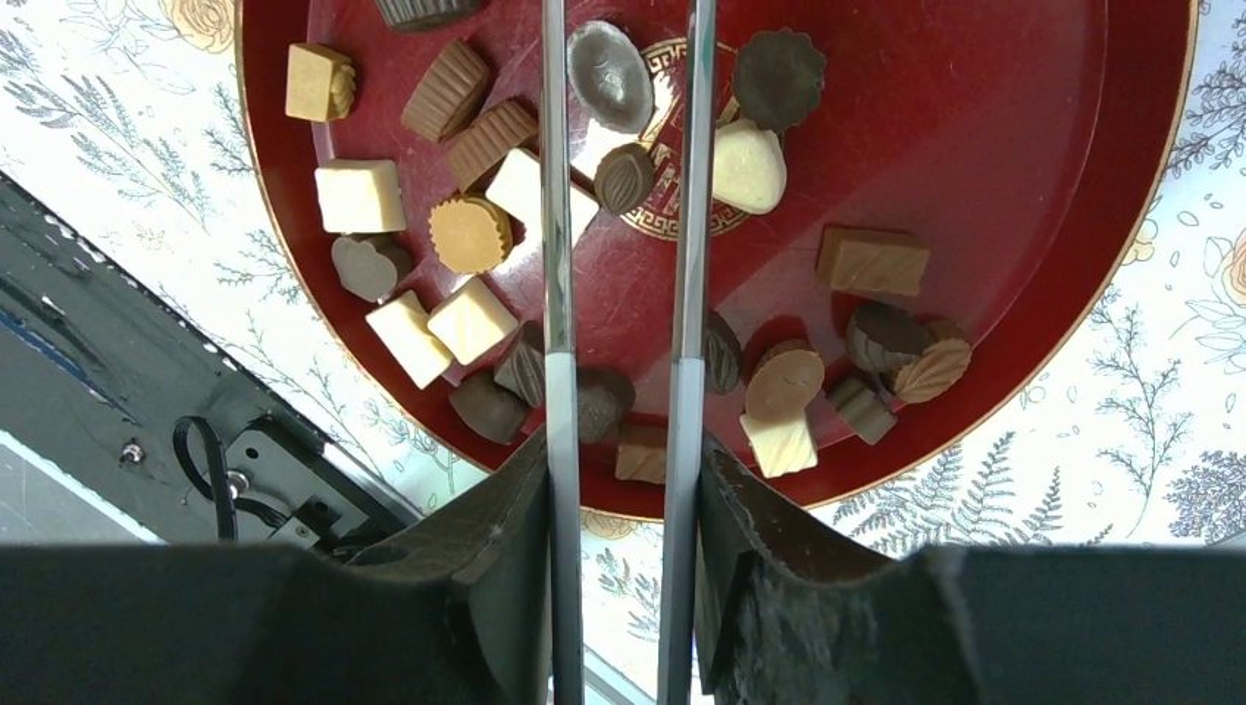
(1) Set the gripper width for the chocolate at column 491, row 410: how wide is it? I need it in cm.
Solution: It's about 2.0 centimetres across.
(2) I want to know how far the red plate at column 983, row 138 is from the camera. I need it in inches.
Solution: Its depth is about 8.7 inches.
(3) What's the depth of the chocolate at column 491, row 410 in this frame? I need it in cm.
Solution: I'd estimate 25.4 centimetres.
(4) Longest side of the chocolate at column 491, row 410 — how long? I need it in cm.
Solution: around 3.1 centimetres
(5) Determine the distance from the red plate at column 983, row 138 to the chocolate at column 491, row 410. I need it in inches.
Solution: Around 8.2 inches, point to point.
